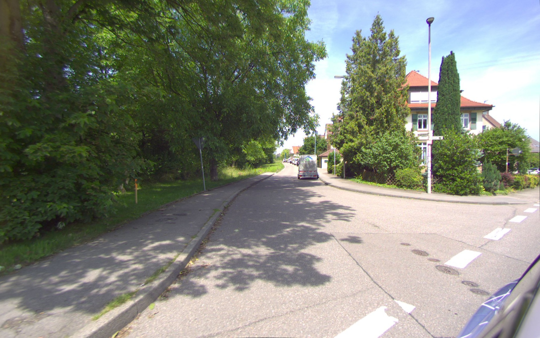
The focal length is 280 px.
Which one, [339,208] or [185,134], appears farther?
[185,134]

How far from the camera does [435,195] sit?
1344 centimetres

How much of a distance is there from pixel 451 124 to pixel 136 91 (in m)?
16.6

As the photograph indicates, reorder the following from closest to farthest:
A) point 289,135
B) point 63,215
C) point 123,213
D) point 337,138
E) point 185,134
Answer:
point 63,215 < point 123,213 < point 185,134 < point 289,135 < point 337,138

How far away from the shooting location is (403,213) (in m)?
9.01

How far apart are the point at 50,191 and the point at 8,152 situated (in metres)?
0.83

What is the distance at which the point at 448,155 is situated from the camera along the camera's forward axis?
1575cm

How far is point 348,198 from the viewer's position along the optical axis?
12.3 metres

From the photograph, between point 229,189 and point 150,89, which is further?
point 229,189

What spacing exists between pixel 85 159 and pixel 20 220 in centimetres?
131

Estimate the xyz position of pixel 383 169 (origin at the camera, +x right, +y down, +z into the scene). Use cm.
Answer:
(694, 24, 1651)

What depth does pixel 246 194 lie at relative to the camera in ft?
44.5

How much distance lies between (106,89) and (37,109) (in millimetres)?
1114

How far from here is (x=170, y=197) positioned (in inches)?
436

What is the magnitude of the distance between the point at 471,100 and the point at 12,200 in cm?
3833

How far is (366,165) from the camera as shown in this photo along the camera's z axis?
19681 mm

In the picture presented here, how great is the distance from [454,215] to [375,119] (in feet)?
38.5

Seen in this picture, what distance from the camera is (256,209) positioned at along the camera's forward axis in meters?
9.18

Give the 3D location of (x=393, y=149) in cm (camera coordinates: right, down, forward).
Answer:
(766, -95, 1684)

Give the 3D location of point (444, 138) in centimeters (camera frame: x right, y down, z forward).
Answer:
(966, -145, 1516)

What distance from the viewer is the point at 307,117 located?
705 inches

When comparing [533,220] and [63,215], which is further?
[533,220]

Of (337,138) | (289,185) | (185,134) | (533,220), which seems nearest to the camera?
(533,220)
